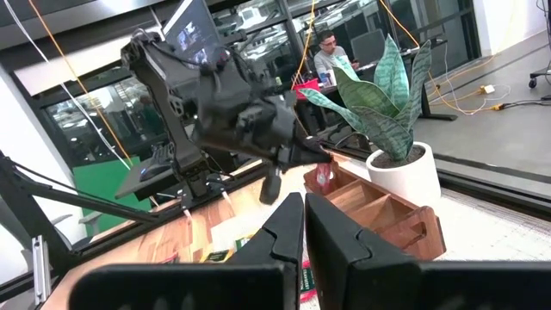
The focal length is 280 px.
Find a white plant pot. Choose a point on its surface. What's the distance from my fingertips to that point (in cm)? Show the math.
Where the fingertips would meet: at (308, 203), depth ≈ 10.9 cm
White plant pot: at (410, 180), depth ≈ 36.9 cm
Forward = object depth - fingertip depth = 36.9 - 10.9 = 26.0 cm
Right of the fingertips ≈ 16.1 cm
Down from the fingertips ≈ 1.4 cm
Distance = sqrt(forward^2 + right^2 + down^2) = sqrt(26.0^2 + 16.1^2 + 1.4^2) = 30.6 cm
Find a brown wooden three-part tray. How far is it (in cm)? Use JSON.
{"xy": [402, 222], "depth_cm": 28.6}
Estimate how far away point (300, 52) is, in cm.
380.2
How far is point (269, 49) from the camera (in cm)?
384.5
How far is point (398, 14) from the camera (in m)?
4.187
